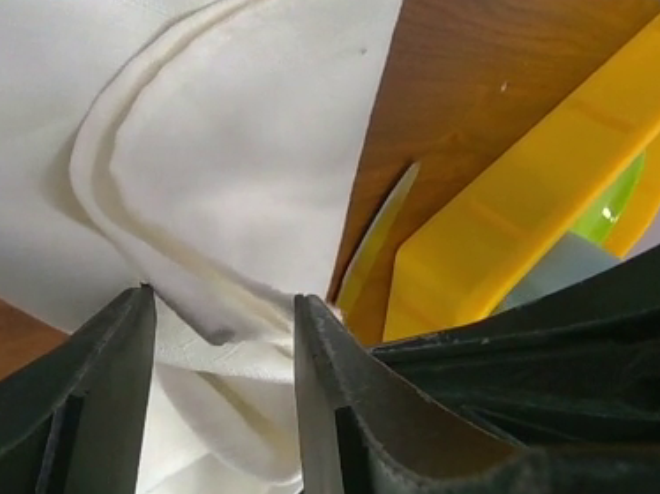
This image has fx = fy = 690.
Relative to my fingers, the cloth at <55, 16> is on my left.
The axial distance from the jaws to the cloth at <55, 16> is 0.053m.
